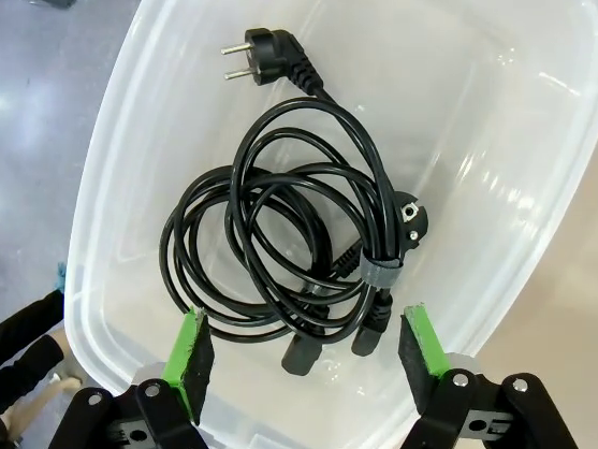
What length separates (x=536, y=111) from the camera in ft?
0.59

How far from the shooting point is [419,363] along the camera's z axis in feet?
0.38

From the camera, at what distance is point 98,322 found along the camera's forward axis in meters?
0.23

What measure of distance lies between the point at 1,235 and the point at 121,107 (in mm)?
2058

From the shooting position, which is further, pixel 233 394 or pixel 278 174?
pixel 233 394

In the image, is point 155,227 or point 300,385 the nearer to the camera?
point 155,227

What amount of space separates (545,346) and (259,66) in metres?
0.30

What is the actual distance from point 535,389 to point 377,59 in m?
0.22

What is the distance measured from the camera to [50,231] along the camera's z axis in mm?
1508

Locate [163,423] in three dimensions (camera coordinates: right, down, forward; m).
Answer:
(-0.033, 0.048, 0.082)

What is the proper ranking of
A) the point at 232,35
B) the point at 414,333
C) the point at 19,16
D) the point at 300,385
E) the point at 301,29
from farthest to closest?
the point at 19,16
the point at 300,385
the point at 301,29
the point at 232,35
the point at 414,333

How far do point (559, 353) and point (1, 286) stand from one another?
2.40m

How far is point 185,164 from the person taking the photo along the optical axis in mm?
252

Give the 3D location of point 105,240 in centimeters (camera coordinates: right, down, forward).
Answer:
(-11.6, 0.9, 21.4)

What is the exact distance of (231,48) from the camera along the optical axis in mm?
217

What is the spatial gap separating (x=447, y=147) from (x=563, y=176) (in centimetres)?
11.3

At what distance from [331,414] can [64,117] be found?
1561mm

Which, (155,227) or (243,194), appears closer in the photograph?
(243,194)

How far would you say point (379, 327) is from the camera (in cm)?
23.4

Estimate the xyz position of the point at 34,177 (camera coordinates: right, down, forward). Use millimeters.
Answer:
(-1191, -207, 1466)

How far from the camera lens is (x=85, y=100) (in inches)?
51.85

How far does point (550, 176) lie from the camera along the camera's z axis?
14.4 cm

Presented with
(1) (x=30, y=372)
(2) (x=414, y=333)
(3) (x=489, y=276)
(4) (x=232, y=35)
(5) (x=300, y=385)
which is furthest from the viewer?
(1) (x=30, y=372)
